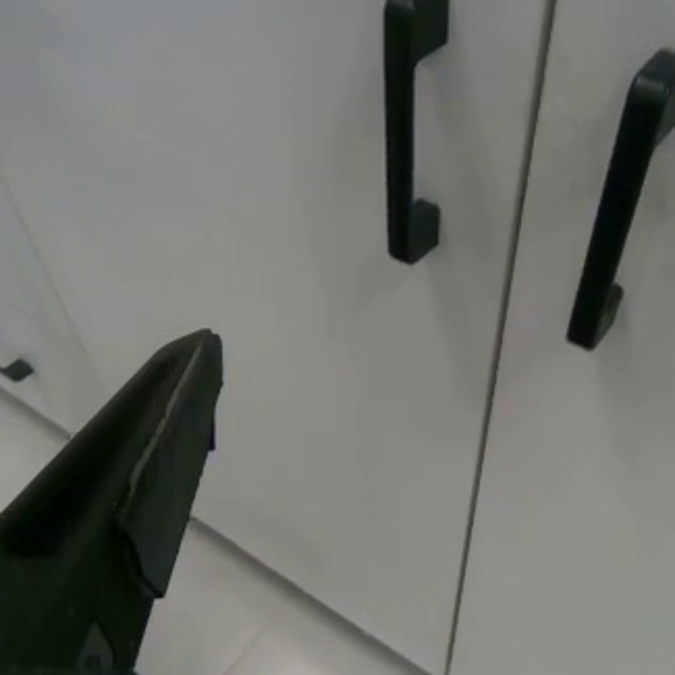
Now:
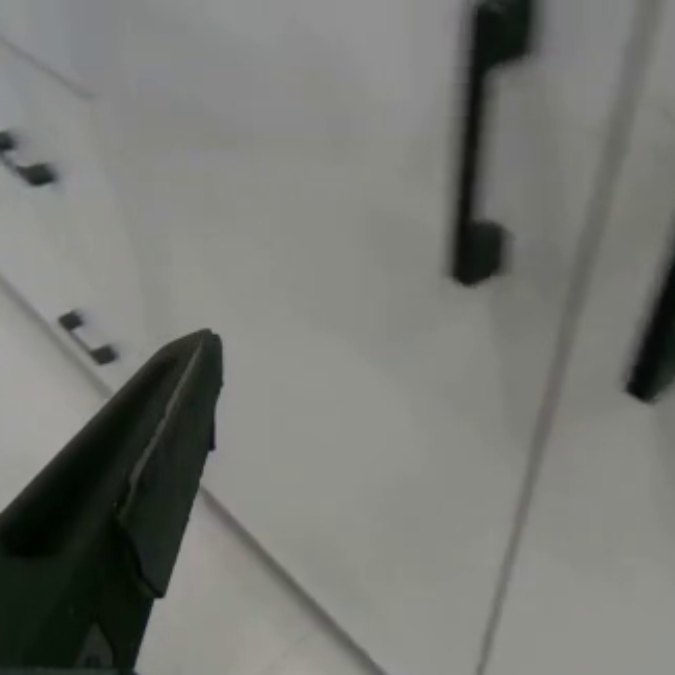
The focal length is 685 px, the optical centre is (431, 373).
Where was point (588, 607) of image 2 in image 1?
[553, 536]
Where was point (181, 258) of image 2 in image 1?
[98, 263]
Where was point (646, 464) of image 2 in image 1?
[593, 402]
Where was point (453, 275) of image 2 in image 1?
[391, 253]
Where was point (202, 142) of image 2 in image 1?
[108, 145]
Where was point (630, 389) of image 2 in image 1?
[571, 338]
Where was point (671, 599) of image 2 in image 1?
[627, 516]
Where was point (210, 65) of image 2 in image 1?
[109, 68]
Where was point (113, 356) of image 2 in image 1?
[28, 371]
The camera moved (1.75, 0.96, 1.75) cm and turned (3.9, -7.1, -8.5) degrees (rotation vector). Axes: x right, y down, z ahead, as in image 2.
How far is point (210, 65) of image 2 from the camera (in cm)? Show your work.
Match in image 1: (109, 68)
Lens distortion: small
With the camera's turn undone = (109, 68) rotated by (-3.9, 7.1, 8.5) degrees = (255, 99)
Parallax in x = 255 - 210 = 45 px
Pixels from centre = 255 - 431 = -176 px
Depth = (focal length · move right - pixels from centre · move ahead) / parallax = (685 · 1.75 - (-176) · 1.75) / 45 = (1198.75 - (-308)) / 45 = 1506.75 / 45 = 33.5 cm
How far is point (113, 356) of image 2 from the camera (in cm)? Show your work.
Match in image 1: (28, 371)
Lens distortion: small
With the camera's turn undone = (28, 371) rotated by (-3.9, 7.1, 8.5) degrees = (136, 366)
Parallax in x = 136 - 113 = 23 px
Pixels from centre = 136 - 431 = -295 px
Depth = (focal length · move right - pixels from centre · move ahead) / parallax = (685 · 1.75 - (-295) · 1.75) / 23 = (1198.75 - (-516.25)) / 23 = 1715 / 23 = 74.6 cm
